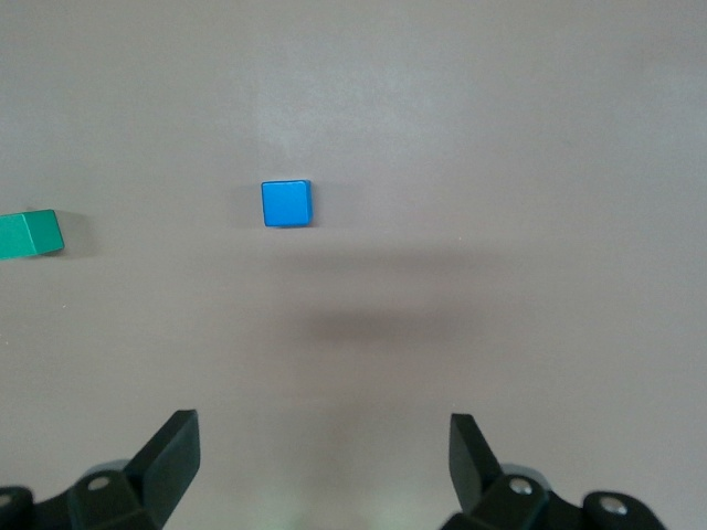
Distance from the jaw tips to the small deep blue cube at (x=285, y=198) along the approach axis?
About 326 mm, forward only.
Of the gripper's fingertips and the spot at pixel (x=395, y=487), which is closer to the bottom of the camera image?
The spot at pixel (x=395, y=487) is closer to the bottom edge than the gripper's fingertips.
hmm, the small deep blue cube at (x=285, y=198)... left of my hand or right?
The small deep blue cube at (x=285, y=198)? left.
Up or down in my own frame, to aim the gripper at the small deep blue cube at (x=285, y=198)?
Move up.
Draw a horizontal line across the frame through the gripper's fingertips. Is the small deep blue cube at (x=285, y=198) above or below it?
The small deep blue cube at (x=285, y=198) appears above the gripper's fingertips in the frame.
